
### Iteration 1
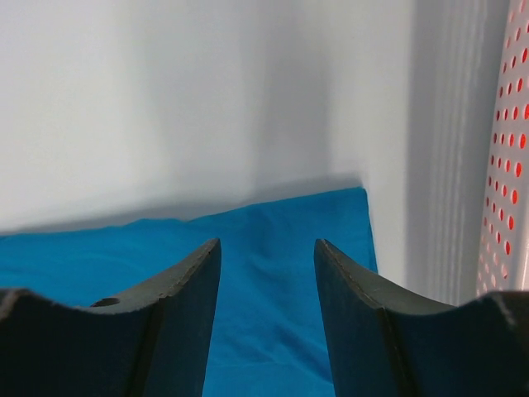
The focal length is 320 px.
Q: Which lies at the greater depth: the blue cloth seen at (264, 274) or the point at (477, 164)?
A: the blue cloth seen at (264, 274)
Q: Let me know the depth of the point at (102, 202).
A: 19.7 cm
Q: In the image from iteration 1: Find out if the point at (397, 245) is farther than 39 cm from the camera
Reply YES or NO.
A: NO
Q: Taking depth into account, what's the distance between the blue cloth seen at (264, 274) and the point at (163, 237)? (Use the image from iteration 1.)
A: 6.7 cm

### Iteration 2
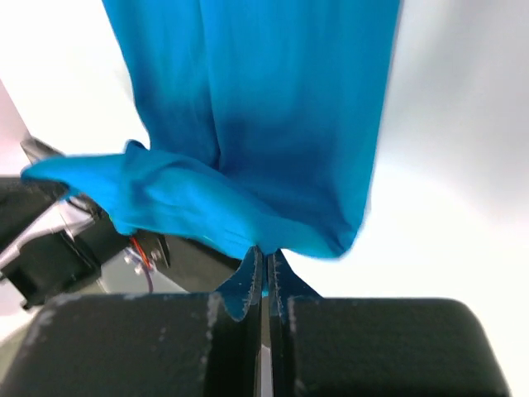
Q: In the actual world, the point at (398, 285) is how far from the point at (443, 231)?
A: 7.3 cm

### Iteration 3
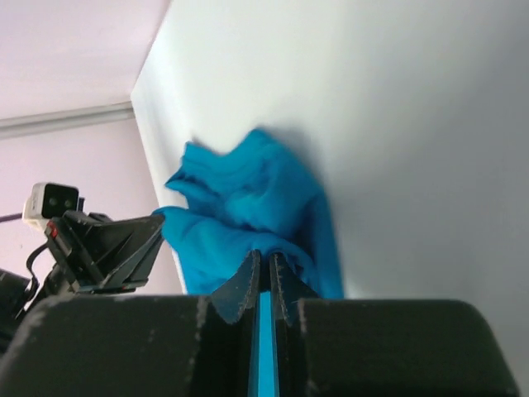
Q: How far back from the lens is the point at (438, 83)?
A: 10.1 cm
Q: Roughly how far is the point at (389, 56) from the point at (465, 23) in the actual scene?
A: 2.7 cm
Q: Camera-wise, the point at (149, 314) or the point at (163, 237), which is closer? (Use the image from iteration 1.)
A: the point at (149, 314)

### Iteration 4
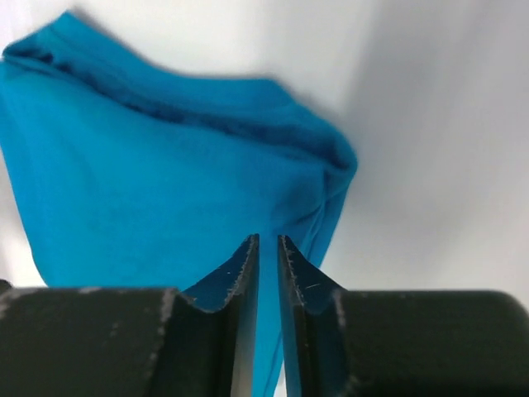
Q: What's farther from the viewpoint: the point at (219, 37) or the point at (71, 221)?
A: the point at (71, 221)
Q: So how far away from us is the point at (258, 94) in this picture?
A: 16.5 cm
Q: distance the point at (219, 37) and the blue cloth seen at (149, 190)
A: 9.7 cm
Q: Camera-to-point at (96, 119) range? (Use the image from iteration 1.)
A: 18.2 cm
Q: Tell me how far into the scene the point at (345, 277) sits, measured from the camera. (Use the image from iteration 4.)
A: 19.0 cm
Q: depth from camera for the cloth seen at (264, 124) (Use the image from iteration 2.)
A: 24.4 cm
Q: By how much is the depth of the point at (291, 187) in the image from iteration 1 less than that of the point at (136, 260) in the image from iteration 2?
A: 36.2 cm
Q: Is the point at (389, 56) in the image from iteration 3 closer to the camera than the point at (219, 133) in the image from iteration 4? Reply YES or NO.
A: YES
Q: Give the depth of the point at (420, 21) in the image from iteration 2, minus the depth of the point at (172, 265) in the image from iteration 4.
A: -5.1 cm
